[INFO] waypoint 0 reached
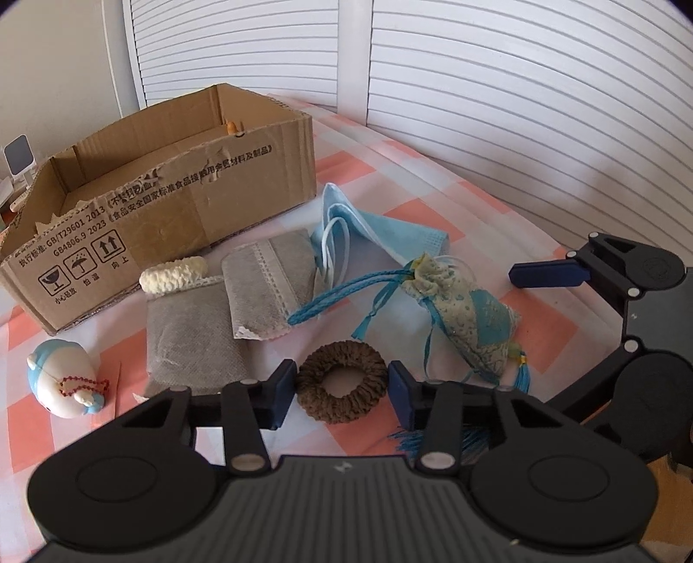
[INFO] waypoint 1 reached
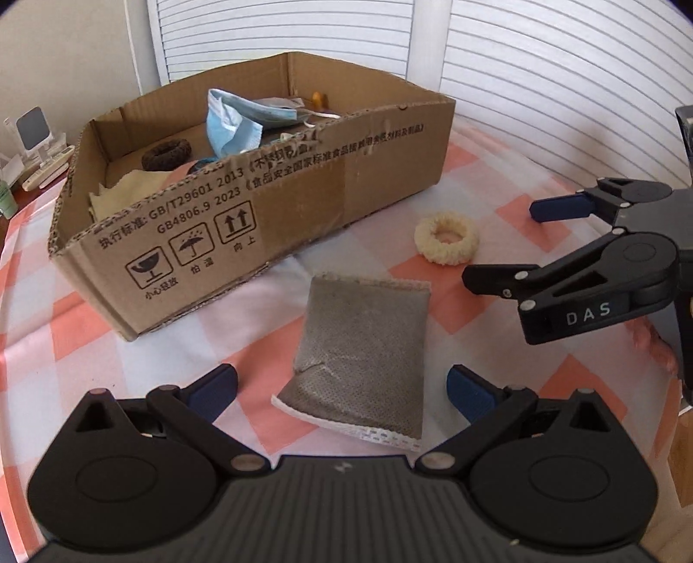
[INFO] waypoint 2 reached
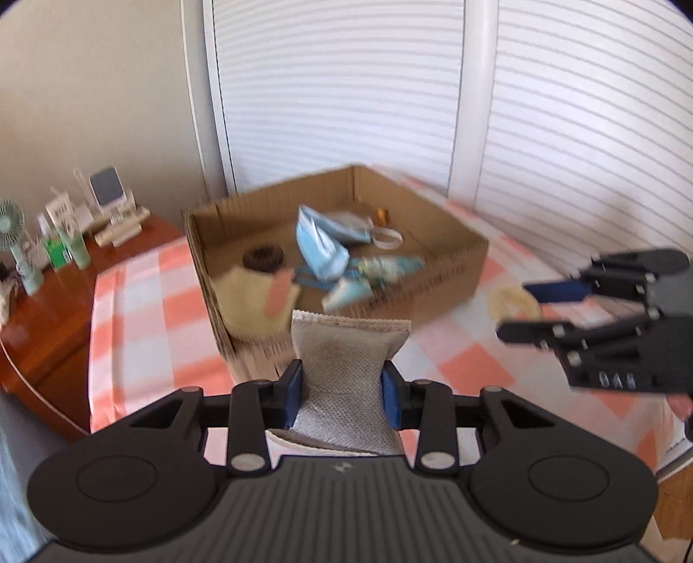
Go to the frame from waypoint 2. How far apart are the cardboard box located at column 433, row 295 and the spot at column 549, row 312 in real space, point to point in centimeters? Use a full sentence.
Taking depth into account, the cardboard box located at column 433, row 295 and the spot at column 549, row 312 are 15.6 cm apart.
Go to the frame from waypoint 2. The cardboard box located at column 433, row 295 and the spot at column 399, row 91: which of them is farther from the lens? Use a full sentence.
When the cardboard box located at column 433, row 295 and the spot at column 399, row 91 are compared by camera distance, the farther is the spot at column 399, row 91.
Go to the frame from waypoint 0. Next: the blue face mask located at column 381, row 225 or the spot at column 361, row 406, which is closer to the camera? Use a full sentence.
Of the spot at column 361, row 406 and the blue face mask located at column 381, row 225, the one nearer the lens is the spot at column 361, row 406.
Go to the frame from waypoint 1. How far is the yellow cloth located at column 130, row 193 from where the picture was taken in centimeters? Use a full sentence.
The yellow cloth located at column 130, row 193 appears at a camera distance of 20.0 cm.
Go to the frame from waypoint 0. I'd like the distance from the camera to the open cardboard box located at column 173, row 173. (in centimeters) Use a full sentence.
The camera is separated from the open cardboard box located at column 173, row 173 by 16.7 cm.
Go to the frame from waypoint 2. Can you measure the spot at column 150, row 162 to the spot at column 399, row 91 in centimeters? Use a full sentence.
Measured point to point, the spot at column 150, row 162 and the spot at column 399, row 91 are 70.4 cm apart.
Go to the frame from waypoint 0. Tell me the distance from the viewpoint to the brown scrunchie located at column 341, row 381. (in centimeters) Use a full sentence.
The brown scrunchie located at column 341, row 381 is at a depth of 14.4 cm.
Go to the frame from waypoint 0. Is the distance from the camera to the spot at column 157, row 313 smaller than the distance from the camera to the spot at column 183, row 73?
Yep
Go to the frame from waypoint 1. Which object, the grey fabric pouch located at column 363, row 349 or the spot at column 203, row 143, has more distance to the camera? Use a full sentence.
Checking the grey fabric pouch located at column 363, row 349 against the spot at column 203, row 143, the farther from the camera turns out to be the spot at column 203, row 143.
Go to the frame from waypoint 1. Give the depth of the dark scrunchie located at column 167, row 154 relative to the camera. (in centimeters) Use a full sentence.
The camera is separated from the dark scrunchie located at column 167, row 154 by 22.6 cm.
